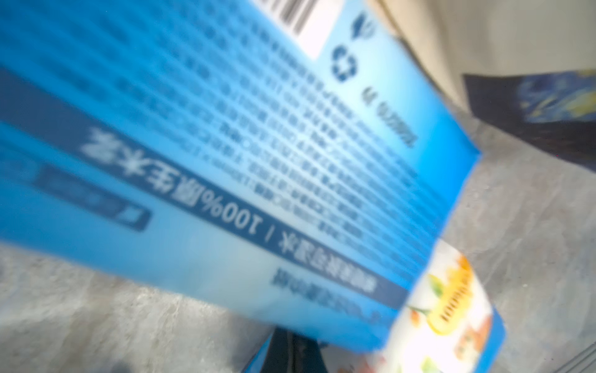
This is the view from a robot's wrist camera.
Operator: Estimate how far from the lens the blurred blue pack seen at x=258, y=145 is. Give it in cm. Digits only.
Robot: 4.8
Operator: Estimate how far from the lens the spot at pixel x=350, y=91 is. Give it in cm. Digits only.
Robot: 5.2
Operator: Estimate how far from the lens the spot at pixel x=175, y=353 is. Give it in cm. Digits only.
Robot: 11.4
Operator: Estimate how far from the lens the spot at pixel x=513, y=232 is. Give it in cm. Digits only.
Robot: 21.8
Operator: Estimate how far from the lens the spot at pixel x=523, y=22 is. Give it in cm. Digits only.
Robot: 8.0
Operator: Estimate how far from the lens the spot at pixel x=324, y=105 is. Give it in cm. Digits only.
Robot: 5.1
